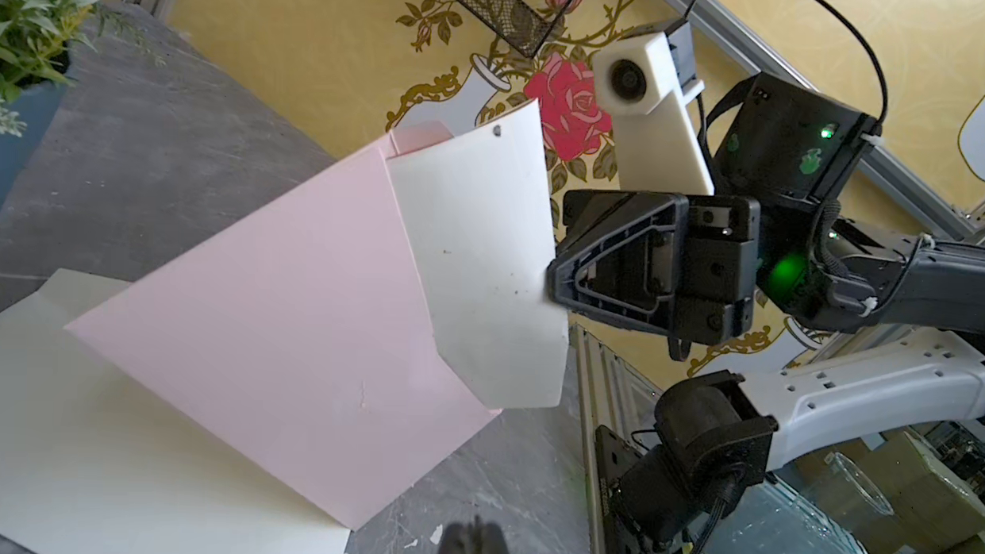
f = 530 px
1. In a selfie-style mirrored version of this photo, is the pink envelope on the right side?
yes
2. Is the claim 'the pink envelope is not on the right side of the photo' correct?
yes
